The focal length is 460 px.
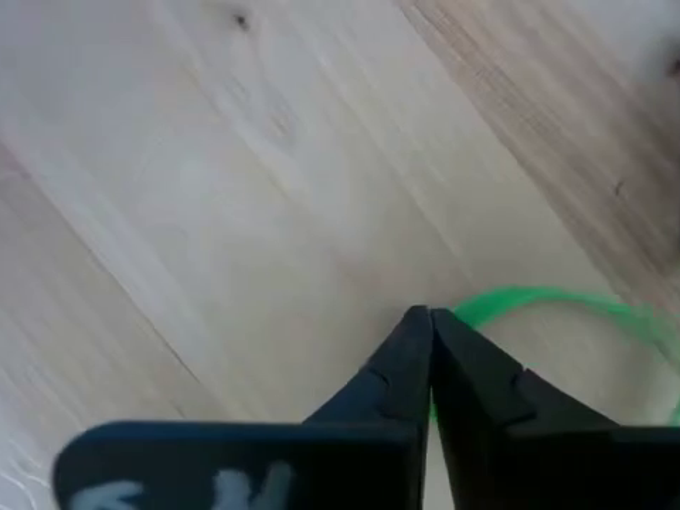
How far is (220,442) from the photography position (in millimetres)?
36

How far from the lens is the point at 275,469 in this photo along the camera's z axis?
0.118 ft

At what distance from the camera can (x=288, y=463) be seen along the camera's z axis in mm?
36

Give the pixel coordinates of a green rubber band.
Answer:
[607, 312]

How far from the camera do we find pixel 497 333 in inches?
4.13

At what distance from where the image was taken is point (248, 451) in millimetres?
36
